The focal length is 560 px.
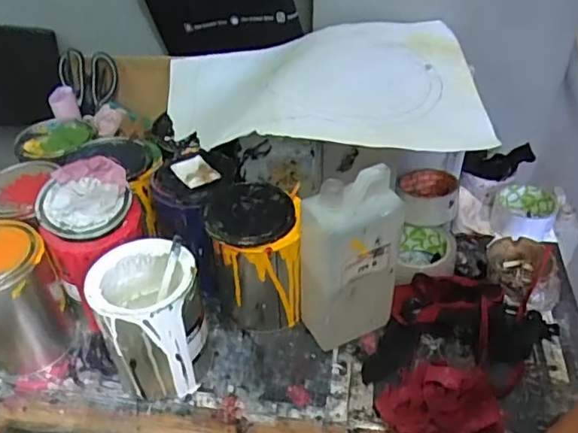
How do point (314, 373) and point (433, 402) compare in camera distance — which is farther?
point (314, 373)

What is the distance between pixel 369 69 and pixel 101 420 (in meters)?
0.514

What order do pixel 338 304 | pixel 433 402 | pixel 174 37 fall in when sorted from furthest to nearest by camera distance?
pixel 174 37 > pixel 338 304 > pixel 433 402

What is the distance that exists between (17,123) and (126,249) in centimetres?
62.7

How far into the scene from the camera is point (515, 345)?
2.124 ft

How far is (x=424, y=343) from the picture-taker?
65.8cm

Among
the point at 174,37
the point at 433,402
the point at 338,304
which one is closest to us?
the point at 433,402

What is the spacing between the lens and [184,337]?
56.6cm

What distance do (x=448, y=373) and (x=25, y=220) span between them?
0.483 metres

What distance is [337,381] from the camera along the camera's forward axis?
622 millimetres

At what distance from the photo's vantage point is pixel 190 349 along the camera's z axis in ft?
1.899

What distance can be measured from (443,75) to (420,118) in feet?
0.334

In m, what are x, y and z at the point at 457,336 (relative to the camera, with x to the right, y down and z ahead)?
(0.196, 0.139, 0.651)

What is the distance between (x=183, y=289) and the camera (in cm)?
55.3

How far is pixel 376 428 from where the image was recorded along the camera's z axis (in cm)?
57.8

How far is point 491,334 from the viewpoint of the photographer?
650mm

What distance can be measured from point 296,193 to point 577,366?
1.209 feet

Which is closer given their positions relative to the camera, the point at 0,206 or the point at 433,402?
the point at 433,402

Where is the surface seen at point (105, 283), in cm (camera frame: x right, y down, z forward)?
(-20.1, 7.4, 61.1)

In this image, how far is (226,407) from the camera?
602 mm

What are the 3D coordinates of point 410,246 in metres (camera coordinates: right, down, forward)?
(0.166, 0.042, 0.765)

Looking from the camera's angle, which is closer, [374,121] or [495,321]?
[374,121]

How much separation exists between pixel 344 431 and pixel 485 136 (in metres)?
0.348
